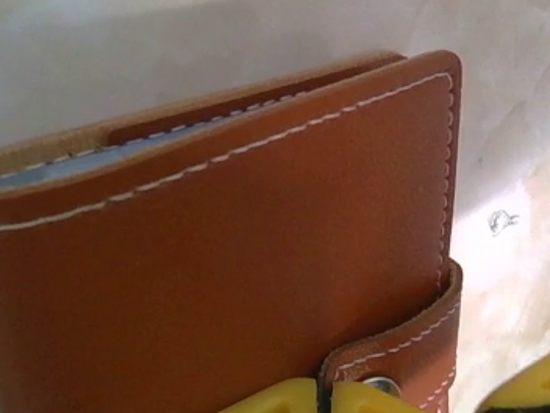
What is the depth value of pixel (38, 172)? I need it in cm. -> 6.8 cm
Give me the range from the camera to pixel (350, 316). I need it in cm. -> 9.5 cm
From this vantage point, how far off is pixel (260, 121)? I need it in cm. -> 7.3 cm
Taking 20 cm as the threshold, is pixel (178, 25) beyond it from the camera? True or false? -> false
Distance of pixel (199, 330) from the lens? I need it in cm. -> 7.5 cm
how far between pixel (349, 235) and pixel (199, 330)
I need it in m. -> 0.026 m
